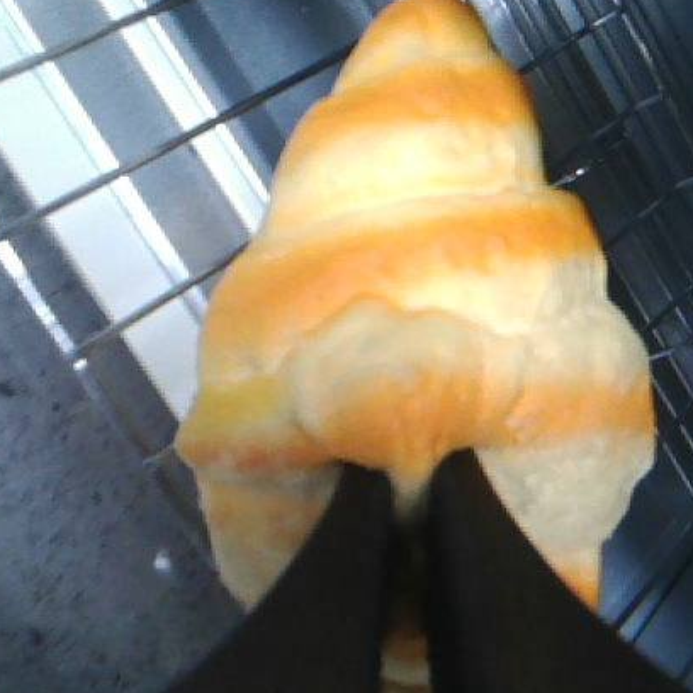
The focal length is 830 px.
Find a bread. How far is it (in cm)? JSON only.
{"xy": [411, 313], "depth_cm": 10.8}
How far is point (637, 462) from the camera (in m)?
0.125
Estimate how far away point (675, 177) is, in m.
0.296
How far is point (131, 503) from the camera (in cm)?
21.2
